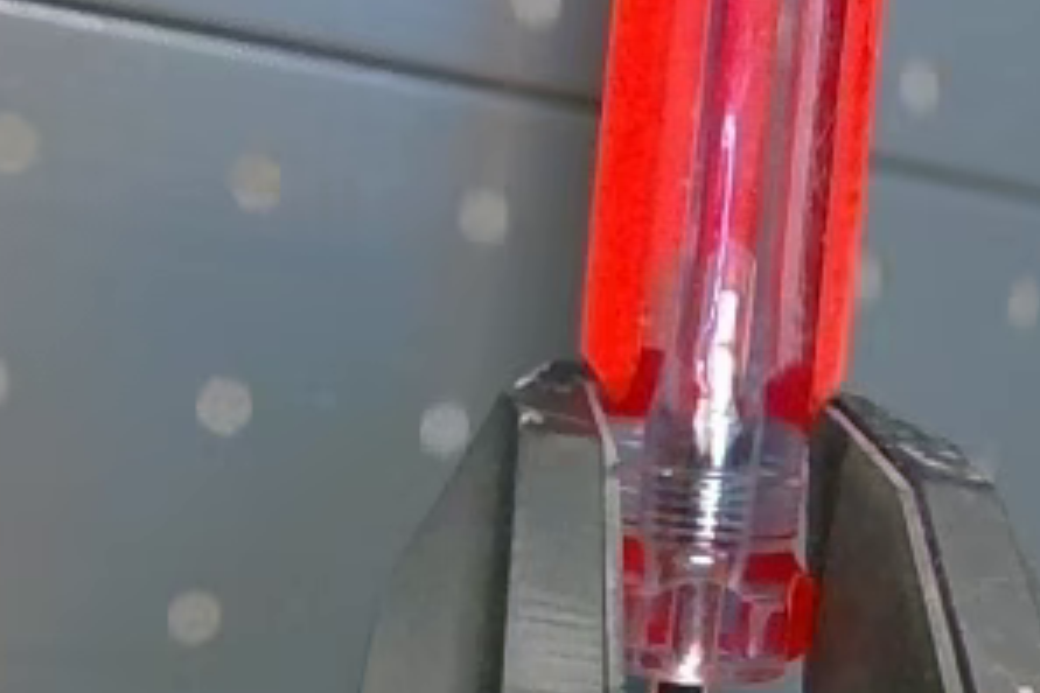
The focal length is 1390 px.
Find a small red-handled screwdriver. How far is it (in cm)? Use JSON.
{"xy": [737, 110], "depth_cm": 10.9}
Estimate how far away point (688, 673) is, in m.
0.113
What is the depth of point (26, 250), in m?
0.136
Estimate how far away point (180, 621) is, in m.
0.149
